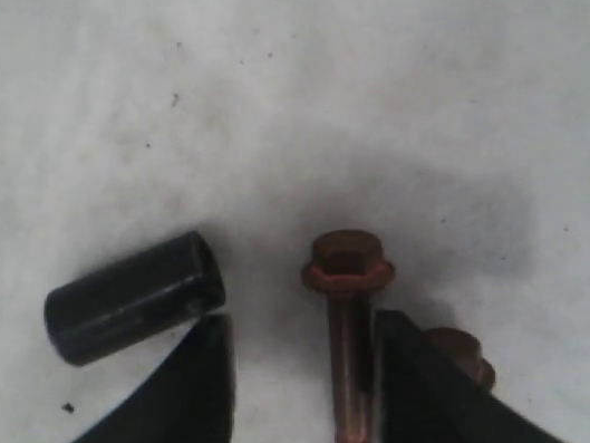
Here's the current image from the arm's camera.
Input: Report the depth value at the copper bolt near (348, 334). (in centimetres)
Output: around 11.9 centimetres
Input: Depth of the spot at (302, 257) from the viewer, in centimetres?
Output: around 12.9 centimetres
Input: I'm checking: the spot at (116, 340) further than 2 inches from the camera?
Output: yes
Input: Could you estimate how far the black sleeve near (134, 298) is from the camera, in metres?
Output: around 0.111 metres
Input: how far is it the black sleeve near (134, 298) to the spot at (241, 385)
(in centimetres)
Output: around 3.7 centimetres
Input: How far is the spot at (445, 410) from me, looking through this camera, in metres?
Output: around 0.079 metres
